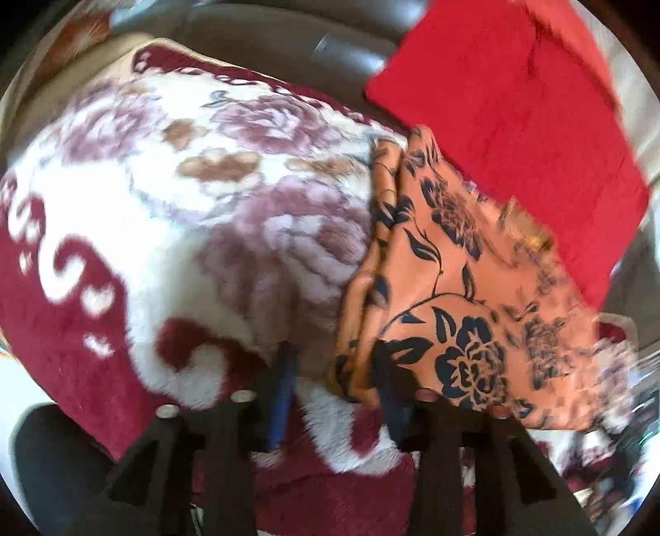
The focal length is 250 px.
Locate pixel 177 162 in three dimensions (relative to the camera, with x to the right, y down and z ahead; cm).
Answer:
(-10.5, -8.3, 14.1)

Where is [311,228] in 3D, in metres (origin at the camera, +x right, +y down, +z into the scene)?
(-0.009, -0.030, 0.145)

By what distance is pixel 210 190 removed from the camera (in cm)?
13.9

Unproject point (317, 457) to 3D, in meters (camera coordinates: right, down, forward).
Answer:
(-0.004, 0.077, 0.091)

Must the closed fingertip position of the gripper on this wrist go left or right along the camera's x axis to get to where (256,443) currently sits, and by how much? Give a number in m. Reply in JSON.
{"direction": "left", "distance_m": 0.019}

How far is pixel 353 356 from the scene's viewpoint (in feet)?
0.356

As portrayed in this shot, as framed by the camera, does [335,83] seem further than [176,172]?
Yes

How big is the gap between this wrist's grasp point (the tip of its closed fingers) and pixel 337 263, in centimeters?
4.4

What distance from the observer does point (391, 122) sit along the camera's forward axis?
34.5 cm

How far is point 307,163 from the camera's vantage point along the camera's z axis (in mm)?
181

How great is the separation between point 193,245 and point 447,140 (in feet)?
1.381

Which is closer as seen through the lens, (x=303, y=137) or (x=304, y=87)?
(x=303, y=137)

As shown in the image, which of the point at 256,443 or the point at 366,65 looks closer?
the point at 256,443

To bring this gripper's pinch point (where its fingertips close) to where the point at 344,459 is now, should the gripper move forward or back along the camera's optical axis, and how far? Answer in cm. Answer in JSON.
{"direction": "back", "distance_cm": 3.6}

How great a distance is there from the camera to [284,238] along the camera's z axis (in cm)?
13.7

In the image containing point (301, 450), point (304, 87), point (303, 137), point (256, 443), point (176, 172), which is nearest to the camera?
point (256, 443)

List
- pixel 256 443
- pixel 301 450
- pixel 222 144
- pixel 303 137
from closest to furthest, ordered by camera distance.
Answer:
pixel 256 443, pixel 301 450, pixel 222 144, pixel 303 137

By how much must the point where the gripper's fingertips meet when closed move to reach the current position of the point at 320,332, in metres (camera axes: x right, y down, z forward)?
(-0.003, -0.010, -0.013)

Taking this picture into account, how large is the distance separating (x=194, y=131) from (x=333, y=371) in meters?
0.208

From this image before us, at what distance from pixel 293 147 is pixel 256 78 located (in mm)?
210

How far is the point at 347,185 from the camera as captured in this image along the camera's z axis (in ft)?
0.578

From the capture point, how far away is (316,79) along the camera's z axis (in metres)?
0.318

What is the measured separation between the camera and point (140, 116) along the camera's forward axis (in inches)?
6.16

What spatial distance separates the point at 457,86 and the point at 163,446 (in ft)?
1.739

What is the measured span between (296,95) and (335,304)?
284mm

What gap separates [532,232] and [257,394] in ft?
1.286

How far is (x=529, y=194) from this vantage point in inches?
14.59
